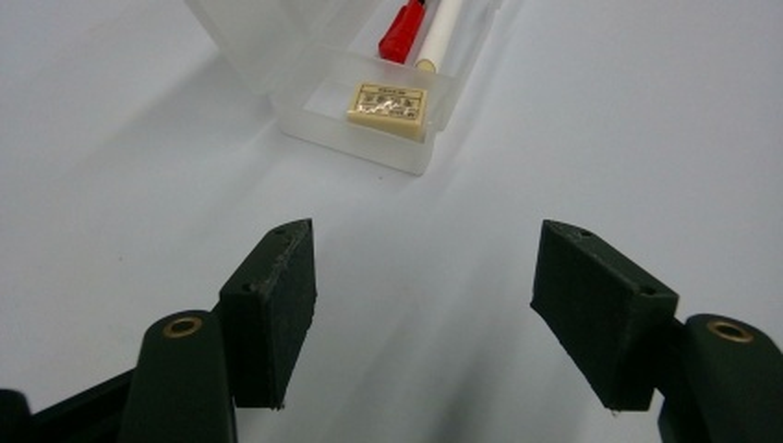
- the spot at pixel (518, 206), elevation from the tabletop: 0.0 cm.
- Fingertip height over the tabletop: 3.5 cm.
